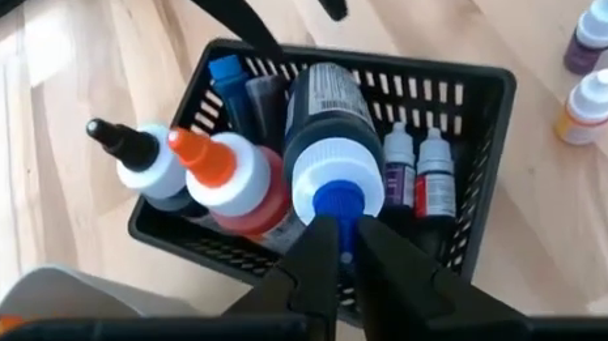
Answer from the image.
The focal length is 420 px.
Prompt: please estimate depth for pixel (105, 72)
Answer in centimetres.
Response: 33.7 centimeters

Prompt: distance from camera to the crowded orange-capped bottle near (229, 173) (centimetres)?
Response: 13.9 centimeters

Prompt: Does pixel (238, 177) lie beyond 30 centimeters of the camera?
Response: no

Prompt: Pixel (63, 84) — depth (centimetres)?
Response: 35.1 centimeters

Prompt: quick q: pixel (0, 41) farther from cam than pixel (356, 73)?
Response: yes

Prompt: How far back from the lens is pixel (480, 201) (centimetres)?
Response: 15.5 centimeters

